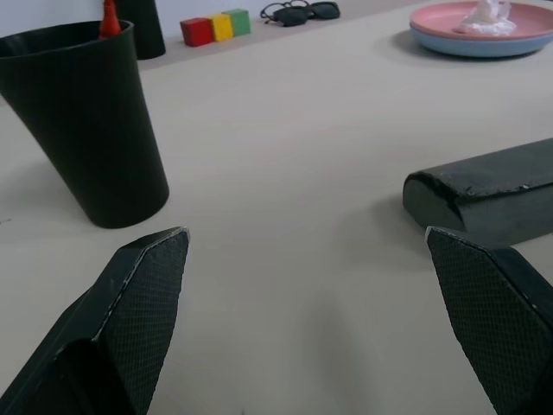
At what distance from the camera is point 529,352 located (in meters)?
0.061

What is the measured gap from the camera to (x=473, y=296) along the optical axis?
0.078 metres

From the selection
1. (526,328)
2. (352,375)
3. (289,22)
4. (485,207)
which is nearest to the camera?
(526,328)

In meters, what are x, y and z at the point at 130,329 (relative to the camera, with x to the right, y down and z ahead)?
(-0.028, 0.023, 0.065)

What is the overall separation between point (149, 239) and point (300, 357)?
93 mm

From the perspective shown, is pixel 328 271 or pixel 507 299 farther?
pixel 328 271

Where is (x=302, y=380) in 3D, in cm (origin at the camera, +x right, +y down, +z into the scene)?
(1.0, 6.9, 13.7)

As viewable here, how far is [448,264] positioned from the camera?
0.090m

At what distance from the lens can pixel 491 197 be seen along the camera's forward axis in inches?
6.87

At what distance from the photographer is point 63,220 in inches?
9.41

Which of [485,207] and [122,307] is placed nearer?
[122,307]

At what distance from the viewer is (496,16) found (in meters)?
0.445

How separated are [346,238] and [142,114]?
0.483ft

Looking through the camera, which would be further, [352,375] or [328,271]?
[328,271]

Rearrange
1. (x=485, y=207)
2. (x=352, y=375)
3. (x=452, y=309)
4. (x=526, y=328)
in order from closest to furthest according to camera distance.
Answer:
(x=526, y=328) → (x=452, y=309) → (x=352, y=375) → (x=485, y=207)

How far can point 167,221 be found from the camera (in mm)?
233

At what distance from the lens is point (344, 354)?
14.4cm

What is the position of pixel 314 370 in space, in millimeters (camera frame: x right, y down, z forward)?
(16, 66, 141)

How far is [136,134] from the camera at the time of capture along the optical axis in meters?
0.214

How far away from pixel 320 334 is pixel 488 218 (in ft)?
0.355

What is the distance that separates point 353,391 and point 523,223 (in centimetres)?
13.3

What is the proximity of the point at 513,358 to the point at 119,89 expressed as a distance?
20.8 cm

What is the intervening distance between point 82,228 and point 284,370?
0.562 ft
